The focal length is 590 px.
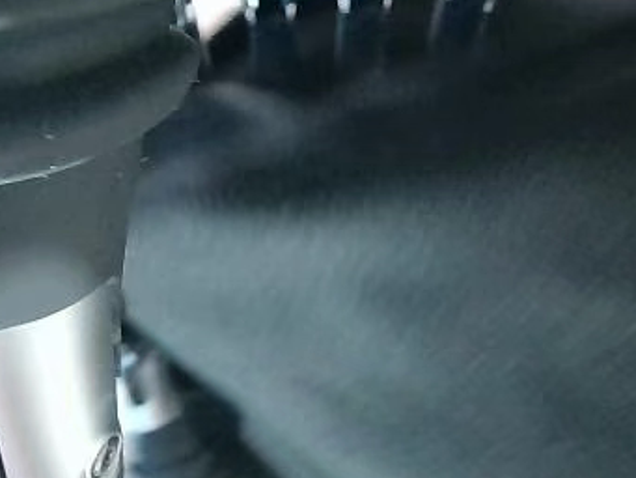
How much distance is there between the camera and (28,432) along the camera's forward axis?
0.082 m

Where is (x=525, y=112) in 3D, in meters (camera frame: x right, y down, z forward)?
(0.039, -0.024, 0.114)

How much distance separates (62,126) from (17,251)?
0.018 metres

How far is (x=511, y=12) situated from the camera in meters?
0.120

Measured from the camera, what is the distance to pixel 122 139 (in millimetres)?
57

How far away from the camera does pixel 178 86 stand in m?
0.061

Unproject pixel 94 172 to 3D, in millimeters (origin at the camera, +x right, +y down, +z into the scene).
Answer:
(-24, -7, 60)

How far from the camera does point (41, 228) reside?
0.061m

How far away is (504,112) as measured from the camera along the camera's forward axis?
0.378 feet

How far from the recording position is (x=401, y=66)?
0.416 feet

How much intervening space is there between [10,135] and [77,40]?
0.010 meters

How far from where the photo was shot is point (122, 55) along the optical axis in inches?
2.20

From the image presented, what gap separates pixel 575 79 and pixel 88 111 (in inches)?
3.64

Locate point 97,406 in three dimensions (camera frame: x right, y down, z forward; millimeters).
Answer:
(-32, 24, 85)

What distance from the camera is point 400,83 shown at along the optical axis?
12.6cm
